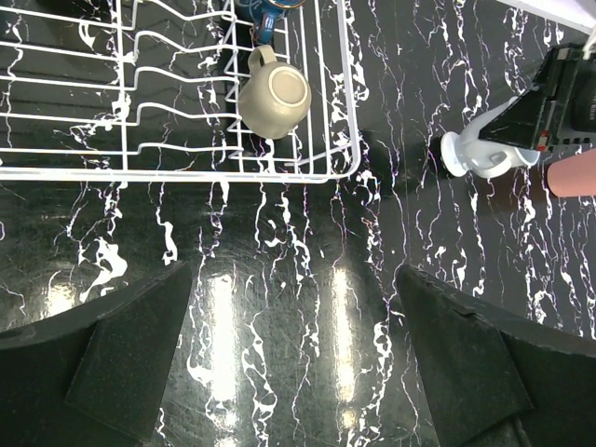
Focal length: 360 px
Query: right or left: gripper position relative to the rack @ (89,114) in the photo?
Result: right
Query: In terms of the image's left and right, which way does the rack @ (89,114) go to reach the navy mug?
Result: right
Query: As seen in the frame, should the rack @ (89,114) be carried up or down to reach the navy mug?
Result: up
